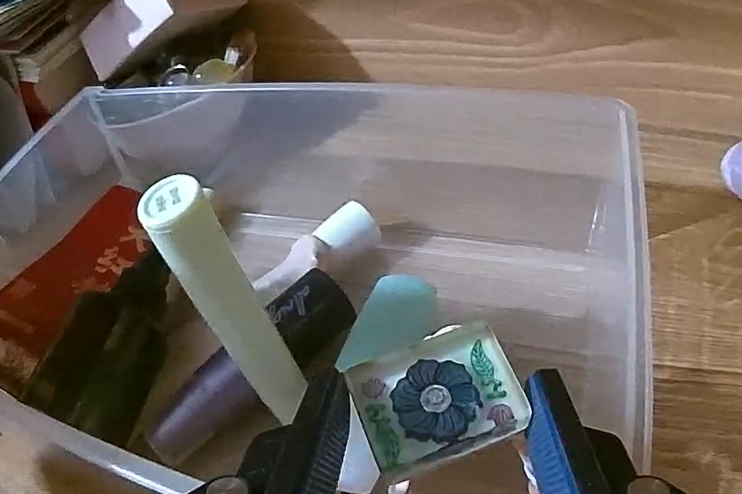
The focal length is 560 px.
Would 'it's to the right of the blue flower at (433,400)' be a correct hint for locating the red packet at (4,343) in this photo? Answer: no
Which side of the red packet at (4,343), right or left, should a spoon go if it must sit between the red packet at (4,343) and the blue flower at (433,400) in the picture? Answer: right
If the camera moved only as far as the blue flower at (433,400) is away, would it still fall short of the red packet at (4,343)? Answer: yes
